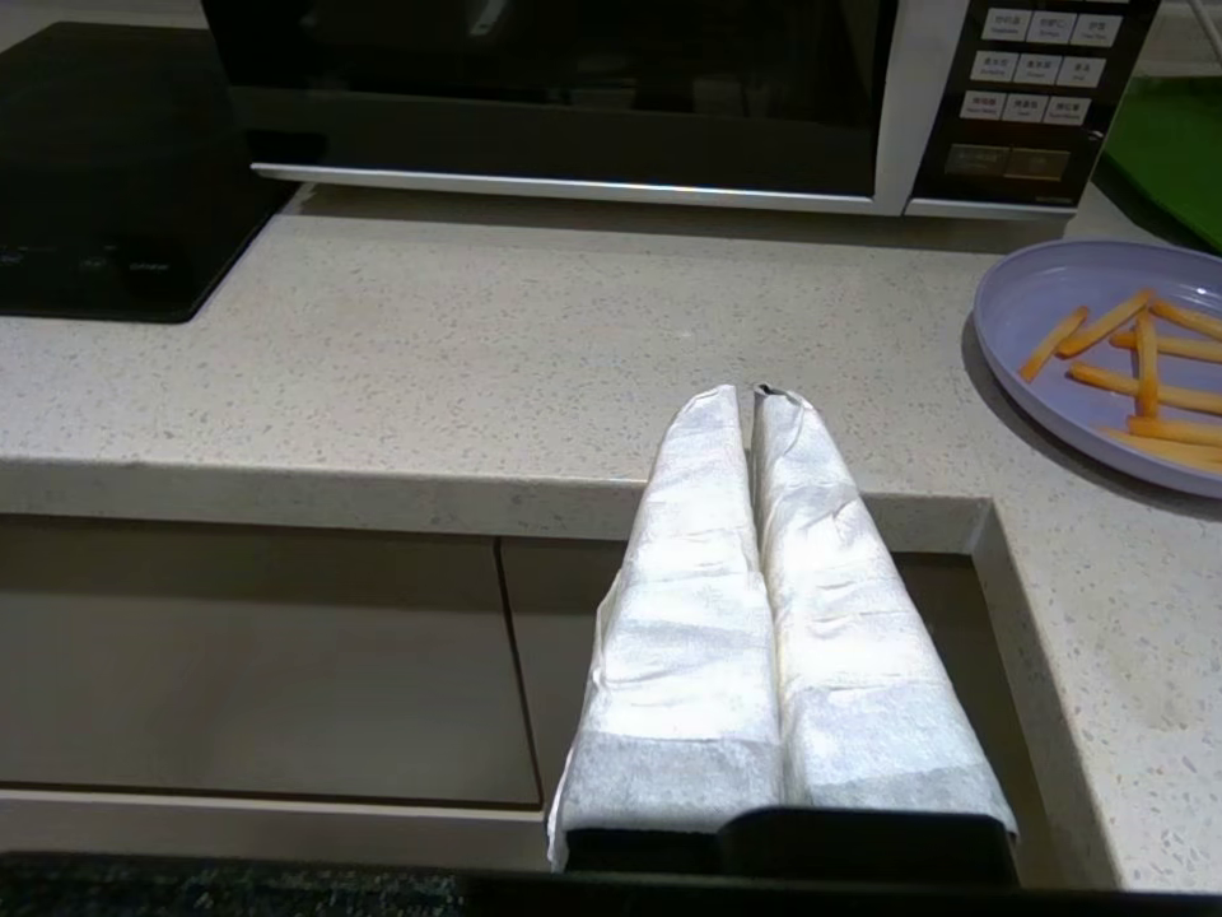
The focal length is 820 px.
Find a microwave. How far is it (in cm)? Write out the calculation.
Location: (359, 93)
Edge pixels: (236, 109), (1115, 109)
Span in the image = 1115 - 236 = 879 px
True span ≈ 47.5 cm
Distance from the camera = focal length · true span / span in the image = 820 · 47.5 / 879 = 44.3 cm
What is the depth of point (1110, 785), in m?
0.262
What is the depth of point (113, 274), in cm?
44.9
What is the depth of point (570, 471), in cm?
34.7
